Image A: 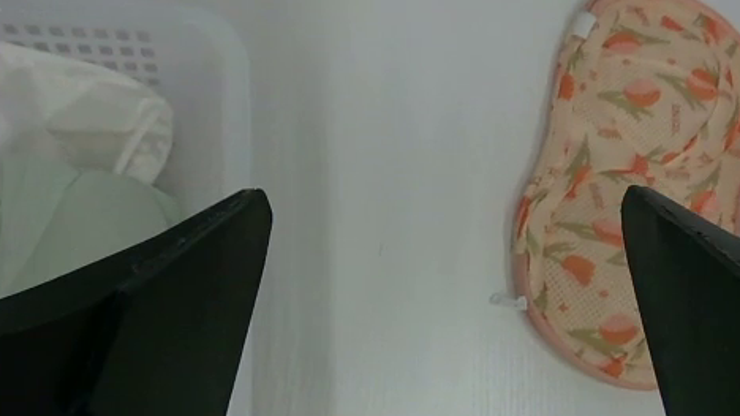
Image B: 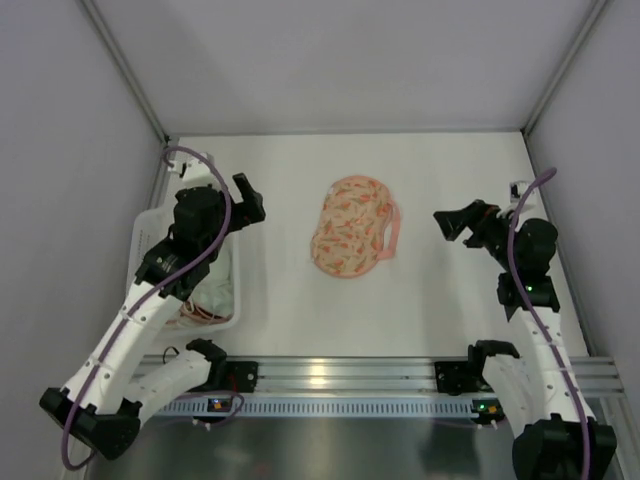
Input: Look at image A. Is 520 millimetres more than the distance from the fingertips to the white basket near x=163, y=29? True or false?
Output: true
